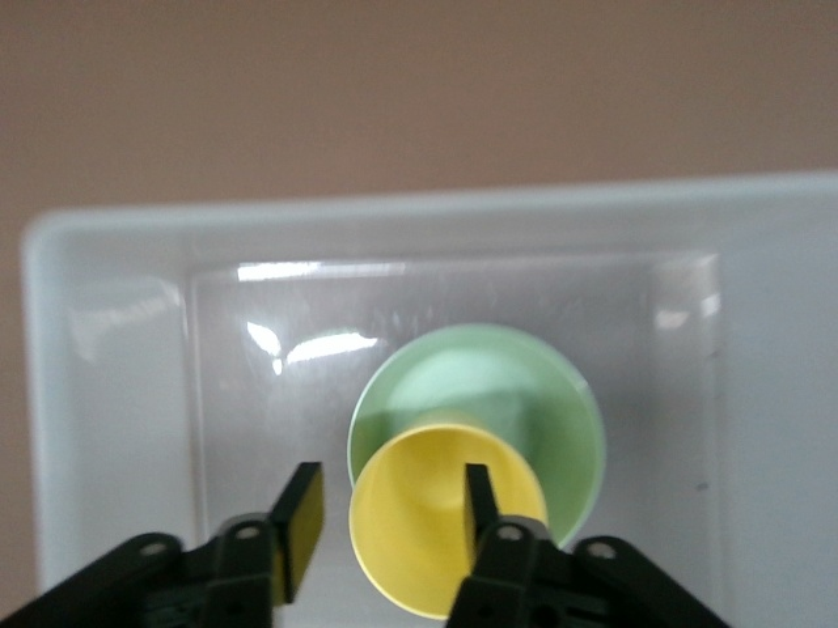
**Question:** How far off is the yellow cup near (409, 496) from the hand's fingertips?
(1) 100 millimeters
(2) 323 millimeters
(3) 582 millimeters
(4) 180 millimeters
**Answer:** 1

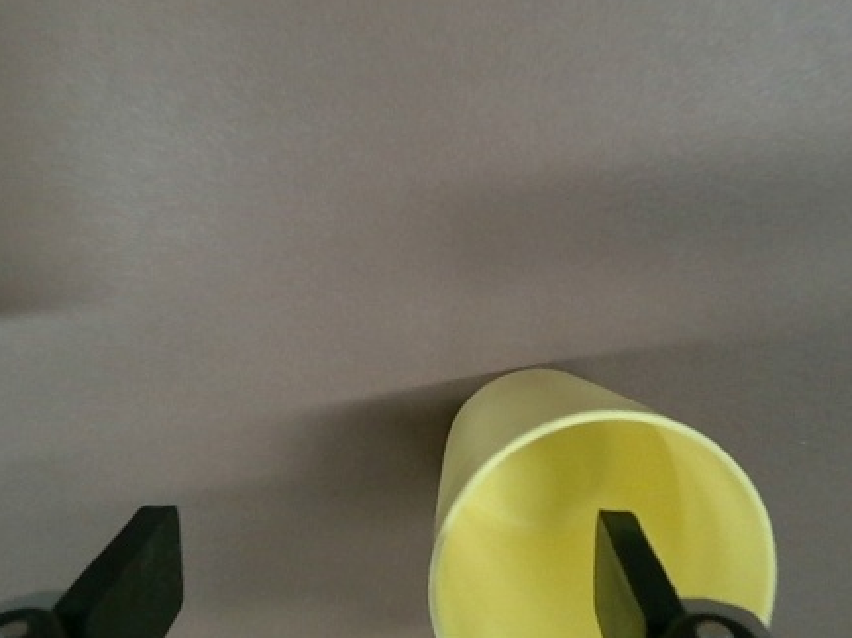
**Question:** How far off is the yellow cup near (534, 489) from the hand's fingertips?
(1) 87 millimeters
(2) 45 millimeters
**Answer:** 1

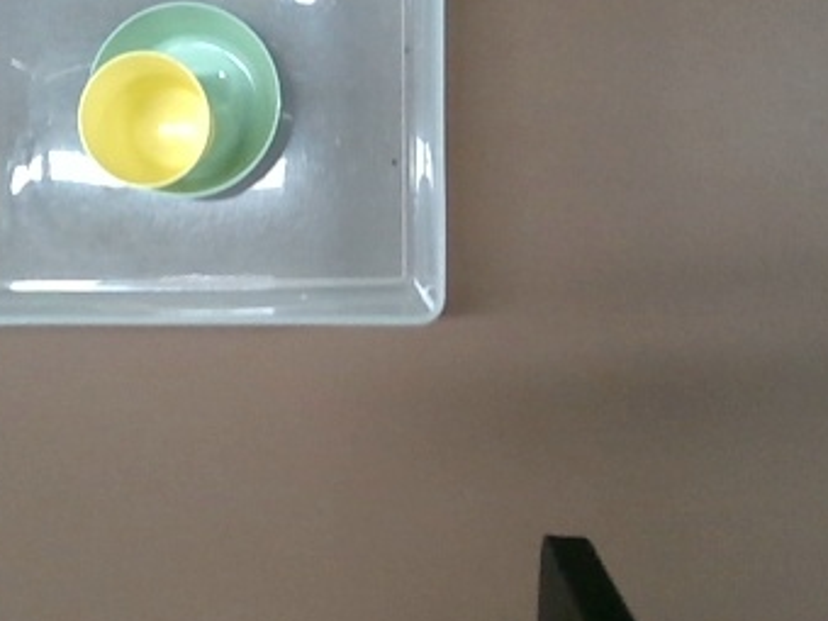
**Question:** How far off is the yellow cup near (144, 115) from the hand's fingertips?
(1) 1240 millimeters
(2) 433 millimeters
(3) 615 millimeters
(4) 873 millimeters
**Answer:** 2

